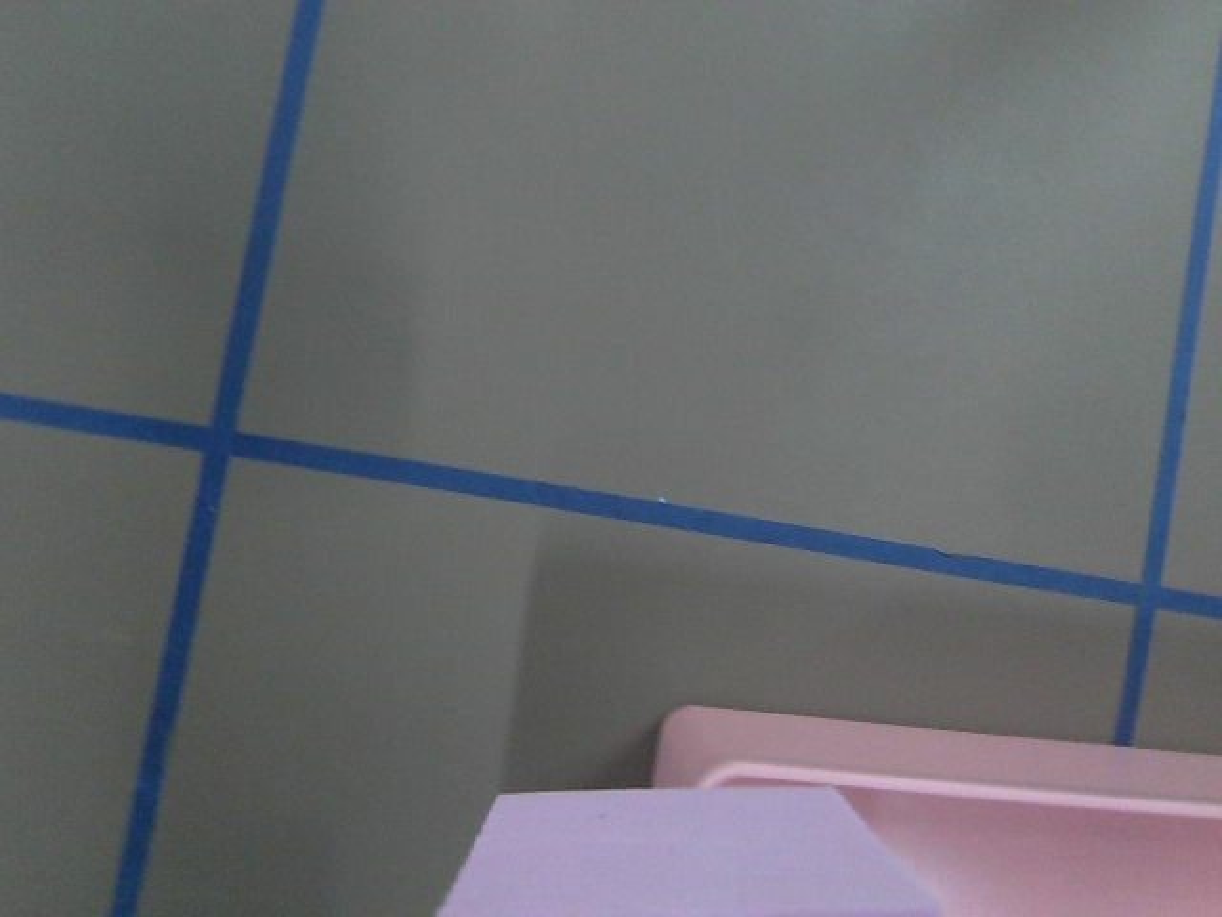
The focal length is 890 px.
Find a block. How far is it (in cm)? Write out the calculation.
Pixel: (745, 851)
Endpoints: (470, 852), (890, 852)
Size in pixels = 890 - 470 = 420 px
Actual size ≈ 7.1 cm
Depth = focal length · actual size / size in pixels = 890 · 7.1 / 420 = 15.0 cm
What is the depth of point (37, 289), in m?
0.340
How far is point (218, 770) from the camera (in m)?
0.349
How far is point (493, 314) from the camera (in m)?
0.361
